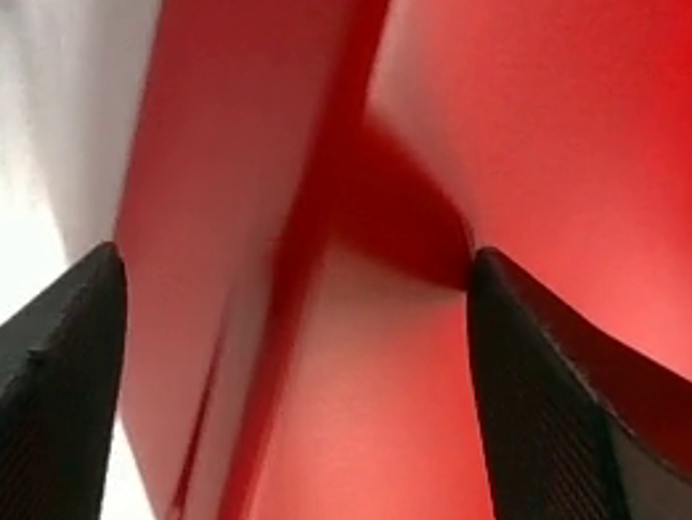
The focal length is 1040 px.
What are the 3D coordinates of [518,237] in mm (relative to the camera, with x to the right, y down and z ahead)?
(25, -3, 152)

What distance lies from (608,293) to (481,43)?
5.8cm

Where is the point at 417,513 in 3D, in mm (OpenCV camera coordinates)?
(12, 42, 183)

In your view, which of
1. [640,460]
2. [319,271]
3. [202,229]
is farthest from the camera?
[202,229]

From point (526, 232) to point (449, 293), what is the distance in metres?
0.01

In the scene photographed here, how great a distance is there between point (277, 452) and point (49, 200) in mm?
71

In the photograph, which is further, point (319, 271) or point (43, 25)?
point (43, 25)

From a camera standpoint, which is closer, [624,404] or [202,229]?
[624,404]

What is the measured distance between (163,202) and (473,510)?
0.252ft

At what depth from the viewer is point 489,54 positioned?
0.13m

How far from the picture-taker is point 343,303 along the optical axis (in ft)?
0.47

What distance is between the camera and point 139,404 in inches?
7.63

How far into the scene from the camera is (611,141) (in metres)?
0.15

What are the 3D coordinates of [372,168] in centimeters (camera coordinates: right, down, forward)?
(0.3, -1.2, 13.1)

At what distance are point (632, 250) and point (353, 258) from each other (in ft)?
0.17

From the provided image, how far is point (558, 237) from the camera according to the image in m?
0.16

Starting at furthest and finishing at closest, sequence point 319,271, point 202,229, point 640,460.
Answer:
point 202,229 → point 319,271 → point 640,460

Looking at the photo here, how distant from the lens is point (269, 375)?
148 mm

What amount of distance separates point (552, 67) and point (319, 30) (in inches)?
1.24

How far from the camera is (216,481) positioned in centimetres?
16.3

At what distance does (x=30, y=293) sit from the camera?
0.21 m

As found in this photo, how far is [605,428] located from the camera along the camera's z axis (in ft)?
0.28
